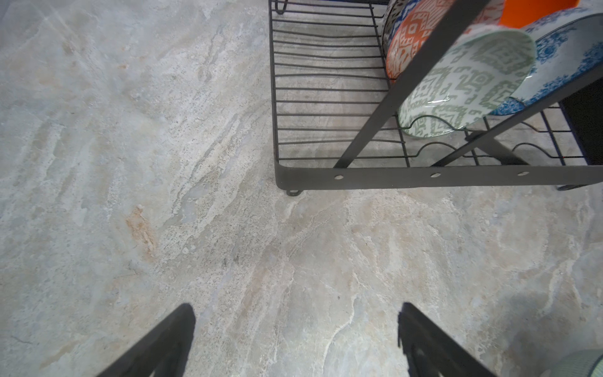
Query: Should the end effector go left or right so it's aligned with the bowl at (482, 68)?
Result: right
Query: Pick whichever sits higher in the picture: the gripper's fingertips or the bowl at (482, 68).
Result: the bowl at (482, 68)
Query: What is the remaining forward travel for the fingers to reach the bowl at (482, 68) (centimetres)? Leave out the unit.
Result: 20
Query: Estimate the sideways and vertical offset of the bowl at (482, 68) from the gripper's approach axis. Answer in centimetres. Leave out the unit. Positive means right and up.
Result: [21, 10]
